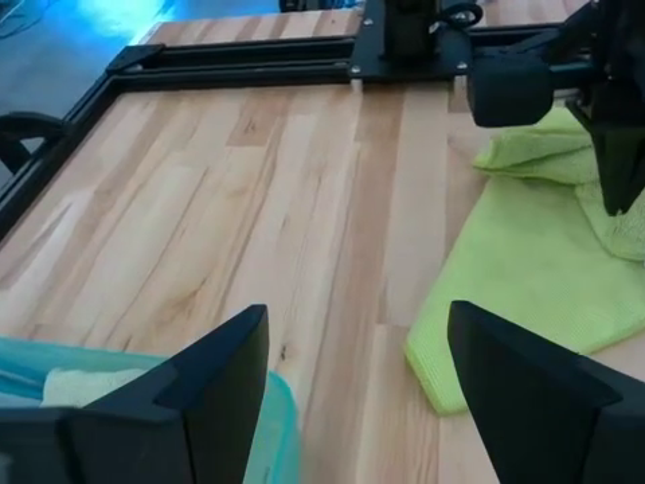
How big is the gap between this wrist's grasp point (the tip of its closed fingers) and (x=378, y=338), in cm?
18.5

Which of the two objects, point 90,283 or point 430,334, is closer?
point 430,334

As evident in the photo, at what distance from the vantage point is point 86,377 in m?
0.231

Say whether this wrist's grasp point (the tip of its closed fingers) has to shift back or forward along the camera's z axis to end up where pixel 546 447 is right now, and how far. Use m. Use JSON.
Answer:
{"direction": "back", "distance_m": 0.042}

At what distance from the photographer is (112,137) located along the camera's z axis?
485mm

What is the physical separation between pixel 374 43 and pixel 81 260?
0.371 m

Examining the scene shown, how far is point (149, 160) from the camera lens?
1.468 ft

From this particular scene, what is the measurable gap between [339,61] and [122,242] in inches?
11.96

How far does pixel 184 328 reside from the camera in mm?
312

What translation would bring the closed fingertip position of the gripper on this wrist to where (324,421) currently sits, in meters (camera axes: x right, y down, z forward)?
(-0.007, 0.087, 0.148)

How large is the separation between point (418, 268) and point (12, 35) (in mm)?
3779

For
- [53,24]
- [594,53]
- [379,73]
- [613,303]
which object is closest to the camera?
[594,53]

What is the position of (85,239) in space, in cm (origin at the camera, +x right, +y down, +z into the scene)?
(-21.4, -0.2, 38.6)

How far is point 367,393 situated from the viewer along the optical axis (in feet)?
0.868

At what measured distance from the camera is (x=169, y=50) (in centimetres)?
55.6

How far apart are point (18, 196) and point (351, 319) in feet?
1.157

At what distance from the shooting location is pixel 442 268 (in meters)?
0.316

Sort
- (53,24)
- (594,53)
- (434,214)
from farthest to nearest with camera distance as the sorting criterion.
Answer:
(53,24)
(434,214)
(594,53)

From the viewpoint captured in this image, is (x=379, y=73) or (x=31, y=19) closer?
(x=379, y=73)

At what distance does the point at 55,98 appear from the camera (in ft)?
7.612

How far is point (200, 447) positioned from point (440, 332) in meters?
0.241

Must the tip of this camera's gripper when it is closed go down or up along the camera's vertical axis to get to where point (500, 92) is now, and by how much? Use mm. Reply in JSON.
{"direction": "up", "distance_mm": 102}

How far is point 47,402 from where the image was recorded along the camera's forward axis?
22.6 cm

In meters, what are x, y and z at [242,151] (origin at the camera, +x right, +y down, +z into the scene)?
(-0.080, -0.091, 0.436)

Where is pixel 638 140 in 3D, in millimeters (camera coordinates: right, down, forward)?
(183, -59, 252)

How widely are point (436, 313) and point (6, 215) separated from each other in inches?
15.77
